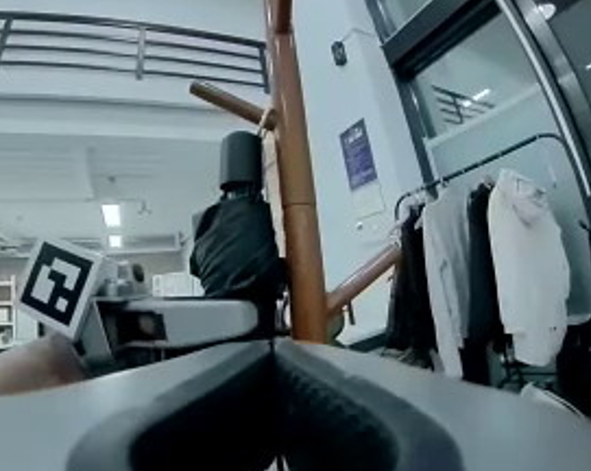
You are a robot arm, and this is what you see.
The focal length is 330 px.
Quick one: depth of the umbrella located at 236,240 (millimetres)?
242
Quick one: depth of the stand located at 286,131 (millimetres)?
265
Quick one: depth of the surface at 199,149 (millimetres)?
2474
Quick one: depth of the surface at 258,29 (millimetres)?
3065
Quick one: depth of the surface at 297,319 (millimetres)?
249
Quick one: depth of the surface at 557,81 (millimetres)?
1253
